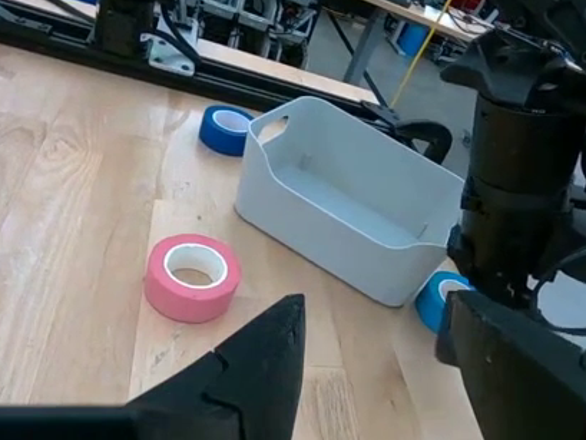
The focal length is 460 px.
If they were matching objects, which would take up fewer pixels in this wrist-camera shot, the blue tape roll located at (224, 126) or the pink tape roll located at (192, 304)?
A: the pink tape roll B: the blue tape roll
B
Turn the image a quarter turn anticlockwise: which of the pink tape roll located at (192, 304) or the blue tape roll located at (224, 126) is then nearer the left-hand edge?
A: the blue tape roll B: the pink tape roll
A
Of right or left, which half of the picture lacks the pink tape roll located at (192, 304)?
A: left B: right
B
